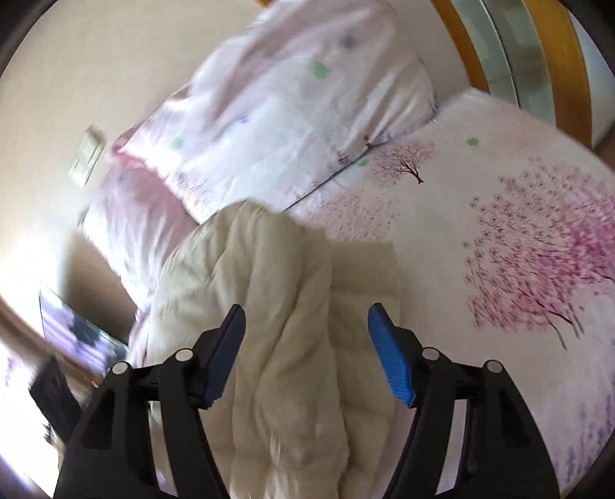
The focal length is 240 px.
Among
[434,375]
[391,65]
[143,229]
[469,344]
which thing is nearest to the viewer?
[434,375]

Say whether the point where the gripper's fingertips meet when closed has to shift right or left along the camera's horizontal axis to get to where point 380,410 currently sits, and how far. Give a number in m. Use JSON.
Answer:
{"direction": "right", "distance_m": 0.054}

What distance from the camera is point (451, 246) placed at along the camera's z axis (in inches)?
8.51

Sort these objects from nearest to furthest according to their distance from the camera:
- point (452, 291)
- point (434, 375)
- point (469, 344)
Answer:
1. point (434, 375)
2. point (469, 344)
3. point (452, 291)

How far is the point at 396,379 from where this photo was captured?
0.075 meters

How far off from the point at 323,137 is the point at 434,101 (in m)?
0.257

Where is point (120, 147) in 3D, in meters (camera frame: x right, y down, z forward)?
(-0.417, -0.233, 0.371)

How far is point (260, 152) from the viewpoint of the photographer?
0.373 m

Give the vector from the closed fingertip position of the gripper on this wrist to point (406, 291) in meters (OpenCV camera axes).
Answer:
(0.101, 0.005, 0.096)

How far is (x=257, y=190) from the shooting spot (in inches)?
16.93

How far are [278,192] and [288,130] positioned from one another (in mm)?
124

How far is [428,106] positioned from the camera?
34.5 cm

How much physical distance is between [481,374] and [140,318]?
0.954 meters

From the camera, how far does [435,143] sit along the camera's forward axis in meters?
0.324

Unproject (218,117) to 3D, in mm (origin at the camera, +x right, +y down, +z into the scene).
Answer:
(-141, -216, 321)

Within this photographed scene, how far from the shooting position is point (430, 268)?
0.219 meters

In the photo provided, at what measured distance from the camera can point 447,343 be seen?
0.540ft

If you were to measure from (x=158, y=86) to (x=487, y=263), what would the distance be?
0.721 m

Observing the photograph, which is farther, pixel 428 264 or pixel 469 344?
pixel 428 264

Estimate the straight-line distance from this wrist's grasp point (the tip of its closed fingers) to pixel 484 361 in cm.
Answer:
14.9

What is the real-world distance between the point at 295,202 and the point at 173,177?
27.6 cm

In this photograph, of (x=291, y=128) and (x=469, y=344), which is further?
(x=291, y=128)

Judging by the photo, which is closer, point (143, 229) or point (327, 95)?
point (327, 95)

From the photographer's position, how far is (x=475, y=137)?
0.889ft

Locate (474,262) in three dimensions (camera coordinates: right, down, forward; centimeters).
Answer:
(16.3, 1.1, 18.8)

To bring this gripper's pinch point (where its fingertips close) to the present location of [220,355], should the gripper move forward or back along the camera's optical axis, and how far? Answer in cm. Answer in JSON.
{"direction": "back", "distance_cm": 4.9}

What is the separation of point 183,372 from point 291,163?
0.377m
